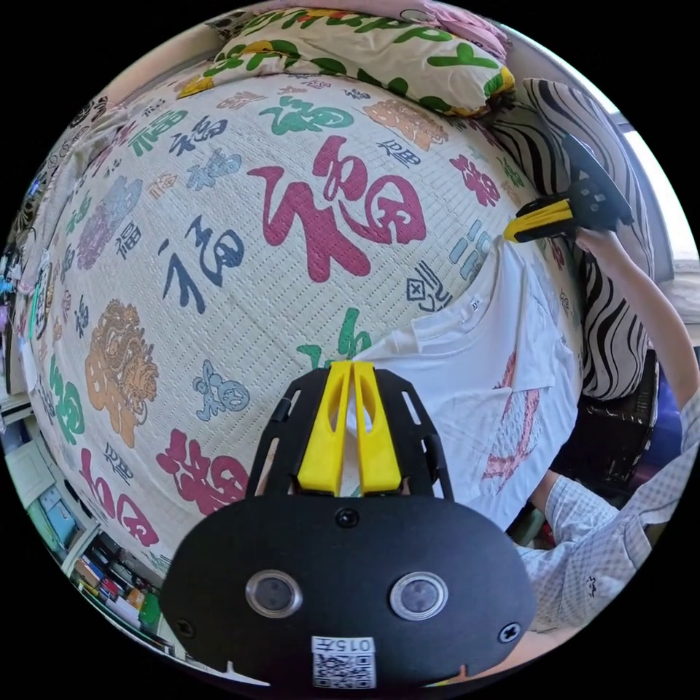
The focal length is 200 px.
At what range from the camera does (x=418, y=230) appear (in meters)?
0.214

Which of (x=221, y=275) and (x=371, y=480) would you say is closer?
(x=371, y=480)

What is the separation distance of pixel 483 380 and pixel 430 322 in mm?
121

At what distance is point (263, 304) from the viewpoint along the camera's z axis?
0.180 meters

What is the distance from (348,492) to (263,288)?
24.3 centimetres

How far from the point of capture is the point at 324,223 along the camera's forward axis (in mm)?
188

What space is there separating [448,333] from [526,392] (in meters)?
0.222

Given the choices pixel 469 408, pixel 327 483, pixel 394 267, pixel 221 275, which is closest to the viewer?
pixel 327 483

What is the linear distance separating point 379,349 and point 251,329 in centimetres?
12.7

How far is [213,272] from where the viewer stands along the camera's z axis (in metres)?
0.166

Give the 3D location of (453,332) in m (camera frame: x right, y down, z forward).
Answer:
(0.121, -0.029, 0.229)

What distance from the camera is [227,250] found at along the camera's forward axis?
168 mm

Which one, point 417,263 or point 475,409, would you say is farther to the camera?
point 475,409

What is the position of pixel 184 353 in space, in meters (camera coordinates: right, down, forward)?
(-0.171, -0.004, 0.165)

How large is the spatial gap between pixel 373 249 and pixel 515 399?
0.325m

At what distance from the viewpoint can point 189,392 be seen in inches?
6.63

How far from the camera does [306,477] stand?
61 millimetres

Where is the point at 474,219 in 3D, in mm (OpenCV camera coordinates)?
(190, -214, 242)

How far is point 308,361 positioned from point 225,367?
0.084m

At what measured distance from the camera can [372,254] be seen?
201 millimetres

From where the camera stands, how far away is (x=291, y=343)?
0.188 m

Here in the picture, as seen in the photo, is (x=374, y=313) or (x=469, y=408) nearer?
(x=374, y=313)

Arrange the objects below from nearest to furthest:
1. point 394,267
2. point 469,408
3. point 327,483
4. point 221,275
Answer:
point 327,483, point 221,275, point 394,267, point 469,408
